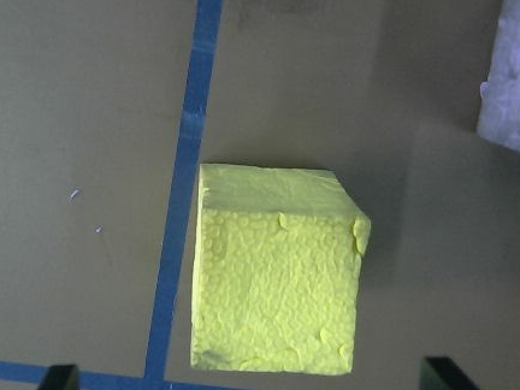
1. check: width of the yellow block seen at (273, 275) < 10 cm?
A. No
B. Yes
B.
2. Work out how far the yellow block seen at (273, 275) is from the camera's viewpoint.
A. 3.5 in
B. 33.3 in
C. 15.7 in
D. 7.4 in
D.
